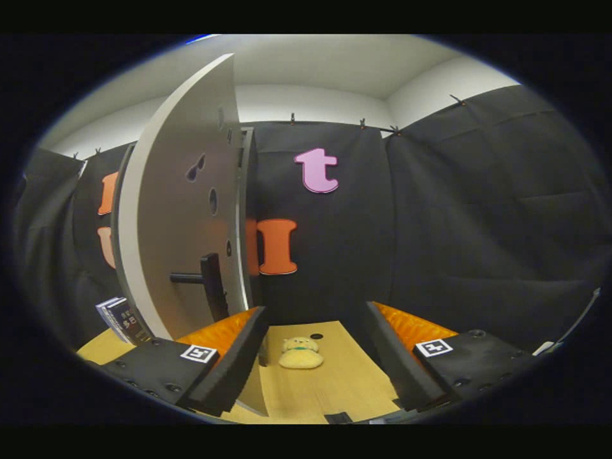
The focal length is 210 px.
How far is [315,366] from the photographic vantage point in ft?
1.96

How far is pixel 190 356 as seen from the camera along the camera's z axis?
6.7cm

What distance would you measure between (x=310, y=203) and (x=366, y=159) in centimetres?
41.8

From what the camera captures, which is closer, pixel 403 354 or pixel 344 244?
pixel 403 354

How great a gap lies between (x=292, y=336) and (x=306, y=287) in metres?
0.28

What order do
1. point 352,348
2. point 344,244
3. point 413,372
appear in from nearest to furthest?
point 413,372, point 352,348, point 344,244

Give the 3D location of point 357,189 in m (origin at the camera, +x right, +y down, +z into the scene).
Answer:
(0.258, -0.230, 1.005)

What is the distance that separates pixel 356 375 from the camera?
541 mm

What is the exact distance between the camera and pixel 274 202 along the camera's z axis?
94.2 cm

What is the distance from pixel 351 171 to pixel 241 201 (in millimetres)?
698

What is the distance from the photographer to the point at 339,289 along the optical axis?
3.259 ft

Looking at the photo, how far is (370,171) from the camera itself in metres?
1.02

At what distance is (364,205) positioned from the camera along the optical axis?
1011 mm

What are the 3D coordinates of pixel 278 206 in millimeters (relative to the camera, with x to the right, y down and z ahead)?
(-127, -119, 945)

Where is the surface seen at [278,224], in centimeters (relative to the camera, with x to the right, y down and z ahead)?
(-12.4, -2.5, 93.0)

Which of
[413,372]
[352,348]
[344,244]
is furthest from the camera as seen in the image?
[344,244]

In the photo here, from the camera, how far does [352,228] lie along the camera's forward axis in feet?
3.28

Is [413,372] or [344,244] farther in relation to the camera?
[344,244]

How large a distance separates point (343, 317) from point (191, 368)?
1079 millimetres

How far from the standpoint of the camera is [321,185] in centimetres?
98.0

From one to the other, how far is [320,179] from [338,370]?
3.098 ft

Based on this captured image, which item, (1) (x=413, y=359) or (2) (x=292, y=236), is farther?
(2) (x=292, y=236)

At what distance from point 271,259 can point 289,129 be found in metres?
0.75
